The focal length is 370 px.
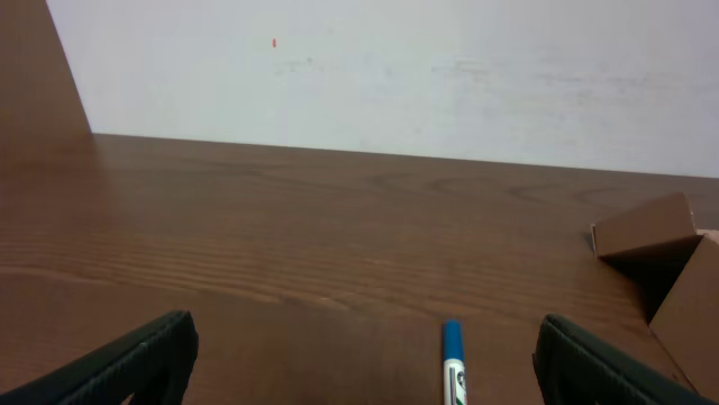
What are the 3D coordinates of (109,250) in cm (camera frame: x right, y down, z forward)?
(-26.9, 5.0, 38.5)

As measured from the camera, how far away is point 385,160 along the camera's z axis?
60.0 centimetres

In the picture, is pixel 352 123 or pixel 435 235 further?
pixel 352 123

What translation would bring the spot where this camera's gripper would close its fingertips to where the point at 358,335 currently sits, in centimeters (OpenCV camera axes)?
(-0.2, 7.6, 20.6)

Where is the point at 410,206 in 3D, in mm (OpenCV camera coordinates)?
(63, 4, 481)

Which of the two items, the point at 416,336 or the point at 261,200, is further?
the point at 261,200

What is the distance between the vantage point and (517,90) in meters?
0.55

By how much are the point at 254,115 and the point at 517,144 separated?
43.8 cm

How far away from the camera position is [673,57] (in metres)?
0.50

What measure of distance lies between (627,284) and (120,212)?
0.58 m

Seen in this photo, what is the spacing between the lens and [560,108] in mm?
554

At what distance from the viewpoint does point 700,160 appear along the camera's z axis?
1.867 ft

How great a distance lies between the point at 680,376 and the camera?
0.905 ft

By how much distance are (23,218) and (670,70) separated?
869 mm

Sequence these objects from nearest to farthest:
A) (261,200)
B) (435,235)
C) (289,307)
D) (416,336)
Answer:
(416,336), (289,307), (435,235), (261,200)

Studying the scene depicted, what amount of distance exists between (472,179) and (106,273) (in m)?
0.47

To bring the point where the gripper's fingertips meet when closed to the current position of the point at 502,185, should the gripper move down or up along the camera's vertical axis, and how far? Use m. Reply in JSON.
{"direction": "up", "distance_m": 0.060}

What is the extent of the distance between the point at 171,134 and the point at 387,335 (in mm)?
559

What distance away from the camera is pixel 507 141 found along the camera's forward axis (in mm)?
590

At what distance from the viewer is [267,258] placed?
1.251 feet

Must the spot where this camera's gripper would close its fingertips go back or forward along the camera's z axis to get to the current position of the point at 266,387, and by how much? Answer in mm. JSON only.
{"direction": "forward", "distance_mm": 163}

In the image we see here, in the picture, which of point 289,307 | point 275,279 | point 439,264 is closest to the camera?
point 289,307

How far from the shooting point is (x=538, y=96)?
0.55m

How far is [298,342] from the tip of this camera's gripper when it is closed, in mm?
218

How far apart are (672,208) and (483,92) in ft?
1.04

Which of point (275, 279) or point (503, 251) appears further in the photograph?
point (503, 251)

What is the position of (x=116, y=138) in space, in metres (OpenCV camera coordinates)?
(-0.442, -0.115, 0.650)
